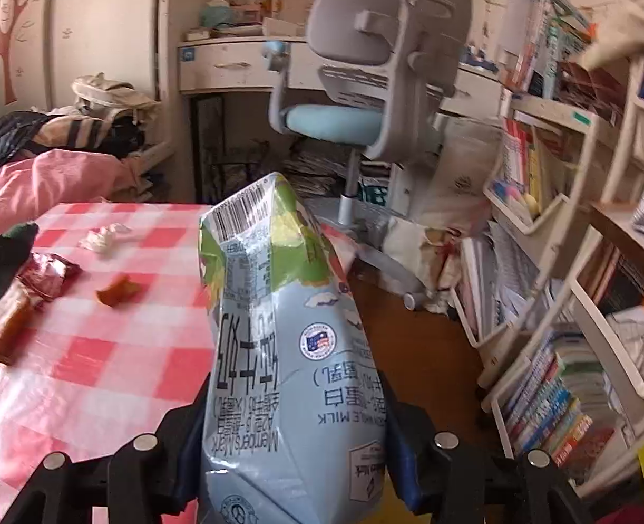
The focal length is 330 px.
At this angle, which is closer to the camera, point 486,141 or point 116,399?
point 116,399

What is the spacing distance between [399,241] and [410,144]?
0.379m

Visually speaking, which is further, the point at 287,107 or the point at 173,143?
the point at 173,143

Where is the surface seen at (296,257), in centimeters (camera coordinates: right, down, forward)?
(-0.8, -0.1, 10.4)

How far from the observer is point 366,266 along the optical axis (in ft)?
3.409

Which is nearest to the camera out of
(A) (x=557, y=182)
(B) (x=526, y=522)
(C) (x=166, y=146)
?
(B) (x=526, y=522)

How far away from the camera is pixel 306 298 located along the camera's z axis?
0.095 m

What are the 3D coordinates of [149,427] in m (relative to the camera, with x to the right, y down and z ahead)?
(-0.118, 0.112, 0.179)

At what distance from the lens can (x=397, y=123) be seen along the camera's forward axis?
23.34 inches

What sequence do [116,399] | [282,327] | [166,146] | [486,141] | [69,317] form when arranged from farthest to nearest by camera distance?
[166,146] → [486,141] → [69,317] → [116,399] → [282,327]

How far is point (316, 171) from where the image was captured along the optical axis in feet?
4.872

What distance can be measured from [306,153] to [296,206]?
1.501 metres

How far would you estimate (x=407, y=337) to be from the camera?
2.806 ft

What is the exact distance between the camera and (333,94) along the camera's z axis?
0.674 meters

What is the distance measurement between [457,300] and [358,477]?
862mm

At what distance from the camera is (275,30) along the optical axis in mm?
975

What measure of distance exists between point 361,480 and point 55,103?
65.90 inches

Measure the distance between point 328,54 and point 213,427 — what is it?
72.6 centimetres

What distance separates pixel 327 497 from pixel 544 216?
0.641 m

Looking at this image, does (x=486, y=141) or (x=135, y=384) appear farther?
(x=486, y=141)

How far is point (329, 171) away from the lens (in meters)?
1.507

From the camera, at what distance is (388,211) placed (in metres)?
1.092

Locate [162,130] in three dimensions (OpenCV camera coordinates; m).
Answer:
(-0.574, -0.506, 1.031)
